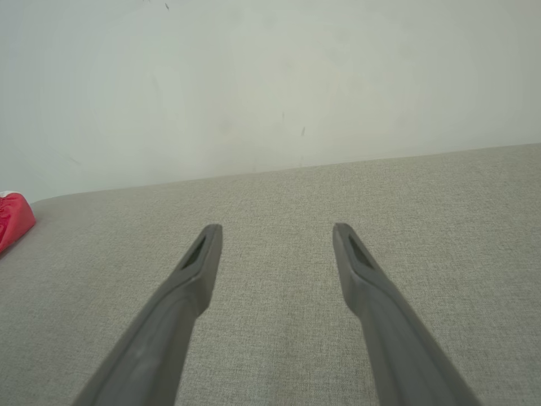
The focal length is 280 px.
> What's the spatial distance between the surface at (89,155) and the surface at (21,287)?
420 millimetres
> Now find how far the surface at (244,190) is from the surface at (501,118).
445 millimetres
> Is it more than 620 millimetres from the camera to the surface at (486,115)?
no
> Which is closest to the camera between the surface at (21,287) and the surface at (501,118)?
the surface at (21,287)
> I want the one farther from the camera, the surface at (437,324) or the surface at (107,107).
the surface at (107,107)
